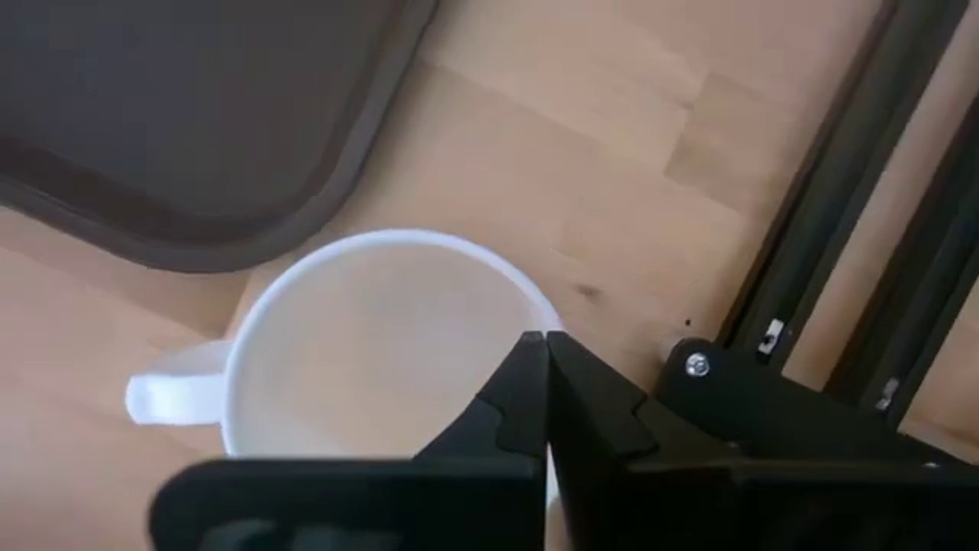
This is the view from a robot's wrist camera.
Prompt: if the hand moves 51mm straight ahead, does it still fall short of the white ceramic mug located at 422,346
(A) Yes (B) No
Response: (A) Yes

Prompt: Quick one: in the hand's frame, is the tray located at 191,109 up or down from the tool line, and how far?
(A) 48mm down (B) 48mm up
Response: (B) 48mm up

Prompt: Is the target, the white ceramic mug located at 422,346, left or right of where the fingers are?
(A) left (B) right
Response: (A) left

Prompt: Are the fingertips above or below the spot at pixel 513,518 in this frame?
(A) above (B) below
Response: (A) above

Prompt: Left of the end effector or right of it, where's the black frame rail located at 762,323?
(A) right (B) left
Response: (A) right

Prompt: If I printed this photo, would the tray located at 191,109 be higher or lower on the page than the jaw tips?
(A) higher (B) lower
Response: (A) higher

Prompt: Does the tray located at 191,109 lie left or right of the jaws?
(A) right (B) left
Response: (B) left

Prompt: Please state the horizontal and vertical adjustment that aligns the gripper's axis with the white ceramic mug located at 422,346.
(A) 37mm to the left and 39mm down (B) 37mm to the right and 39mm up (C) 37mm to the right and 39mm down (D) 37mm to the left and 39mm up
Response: (A) 37mm to the left and 39mm down

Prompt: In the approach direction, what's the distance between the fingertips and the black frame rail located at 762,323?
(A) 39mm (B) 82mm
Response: (B) 82mm

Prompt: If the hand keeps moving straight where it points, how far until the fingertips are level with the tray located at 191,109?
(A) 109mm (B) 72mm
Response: (A) 109mm

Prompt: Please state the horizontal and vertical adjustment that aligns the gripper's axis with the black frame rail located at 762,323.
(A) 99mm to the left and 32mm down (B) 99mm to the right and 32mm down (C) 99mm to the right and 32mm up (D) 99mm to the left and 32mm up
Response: (B) 99mm to the right and 32mm down

